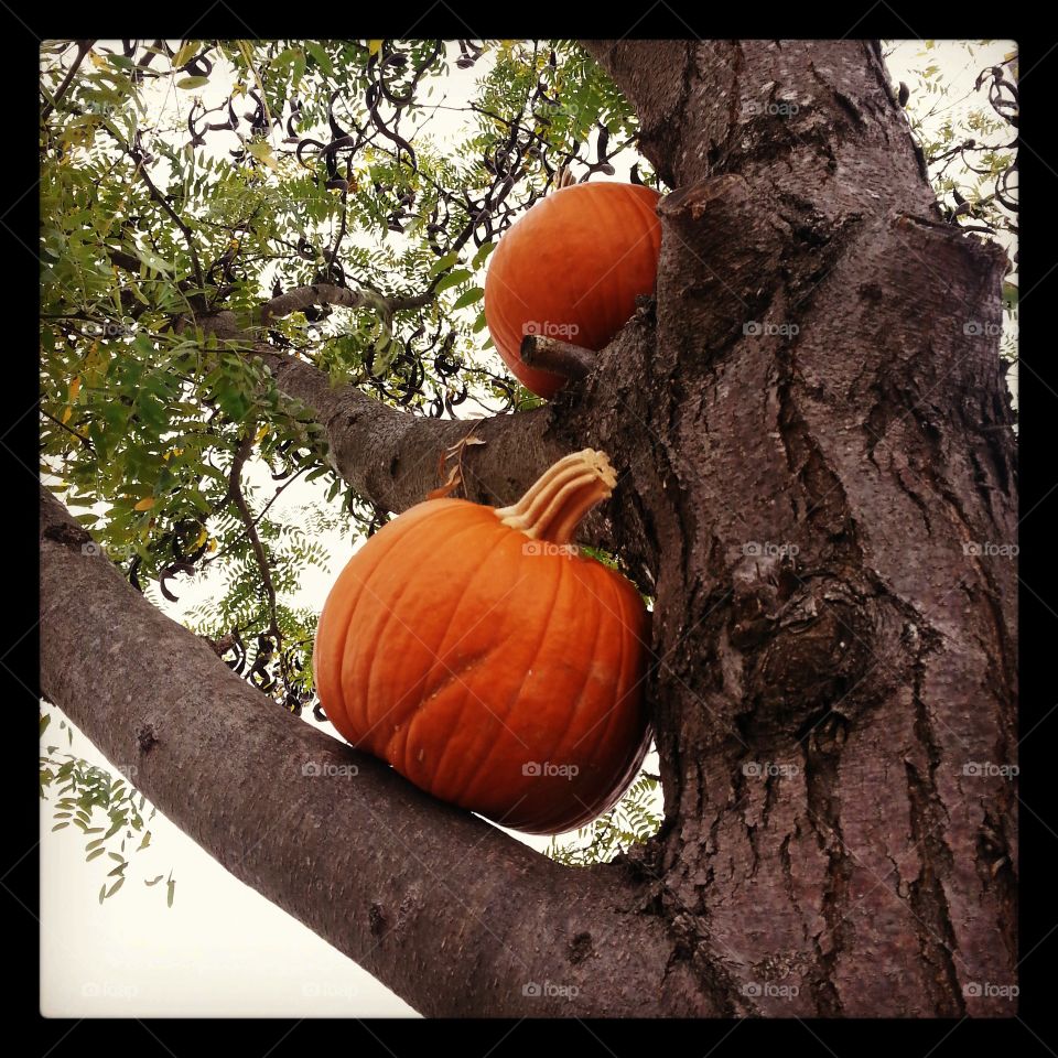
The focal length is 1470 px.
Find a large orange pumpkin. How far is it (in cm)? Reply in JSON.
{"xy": [492, 654], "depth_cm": 109.6}
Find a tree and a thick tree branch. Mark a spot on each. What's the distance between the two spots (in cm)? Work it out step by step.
Tree: at (715, 510), depth ≈ 109.2 cm
Thick tree branch: at (338, 820), depth ≈ 106.0 cm
Difference across the image ≈ 35.6 cm
Depth difference = 109.2 - 106.0 = 3.2 cm
Distance = √(difference across the image² + depth difference²) = √(35.6² + 3.2²) = 35.7 cm
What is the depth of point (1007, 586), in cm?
103.7
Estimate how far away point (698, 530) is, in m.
1.10
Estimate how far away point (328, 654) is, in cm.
115.3
